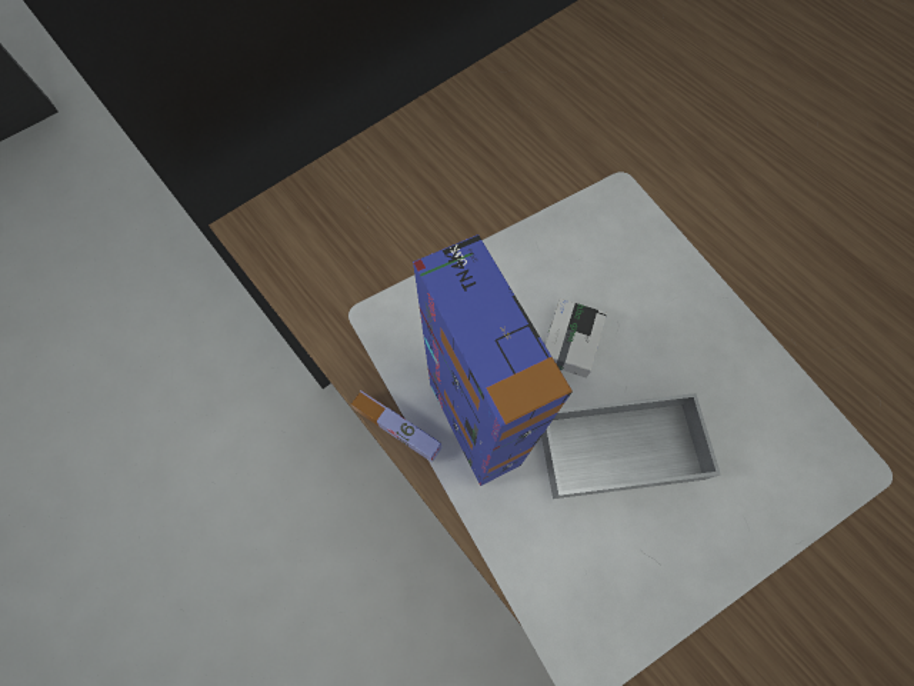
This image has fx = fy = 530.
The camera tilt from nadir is 22 deg.
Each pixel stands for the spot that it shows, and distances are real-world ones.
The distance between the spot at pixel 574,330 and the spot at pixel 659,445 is 12.7 centimeters.
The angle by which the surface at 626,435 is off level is 0 deg.
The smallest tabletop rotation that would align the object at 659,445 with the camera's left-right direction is 7 deg.
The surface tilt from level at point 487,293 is 0 deg.
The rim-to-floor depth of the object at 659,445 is 2.6 centimeters.
